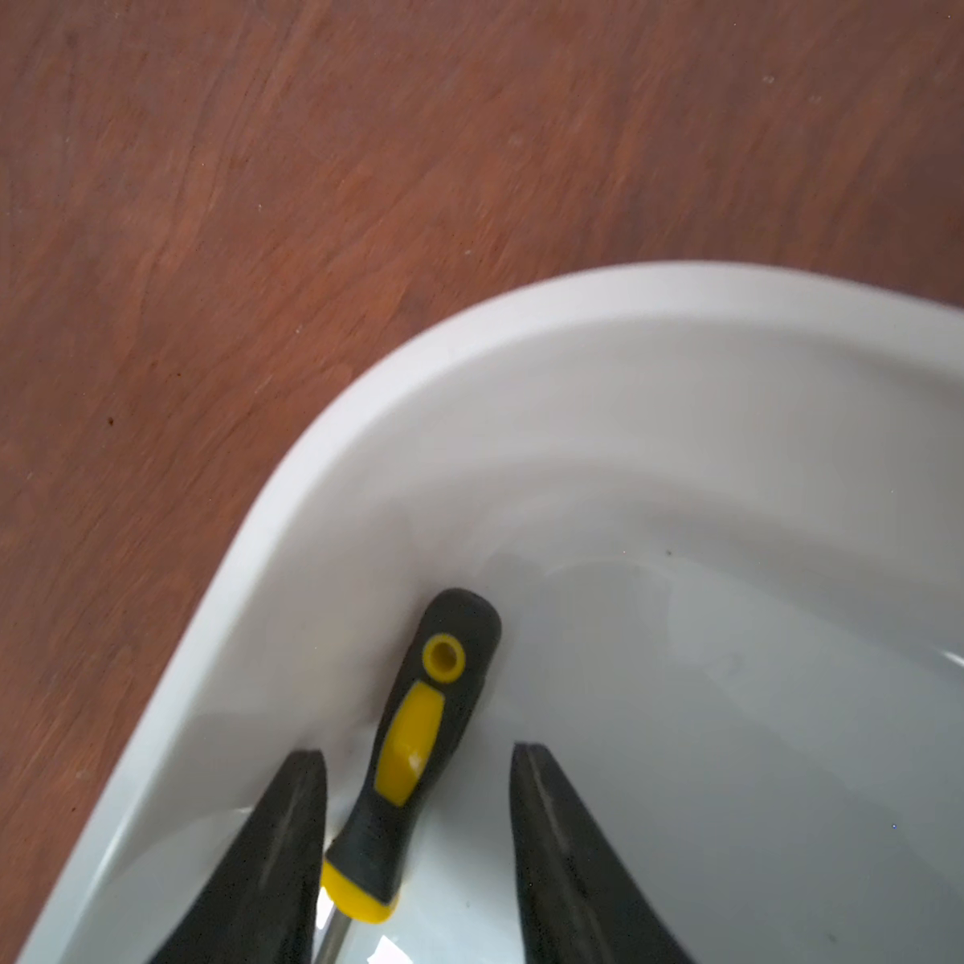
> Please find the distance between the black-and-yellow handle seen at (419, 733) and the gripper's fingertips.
About 9 millimeters from the black-and-yellow handle seen at (419, 733).
